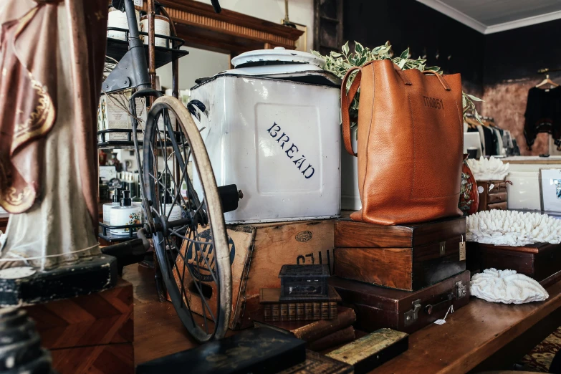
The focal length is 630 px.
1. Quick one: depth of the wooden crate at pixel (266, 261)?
4.1ft
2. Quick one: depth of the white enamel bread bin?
4.4ft
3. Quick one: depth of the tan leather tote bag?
4.1ft
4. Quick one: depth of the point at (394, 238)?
4.0ft
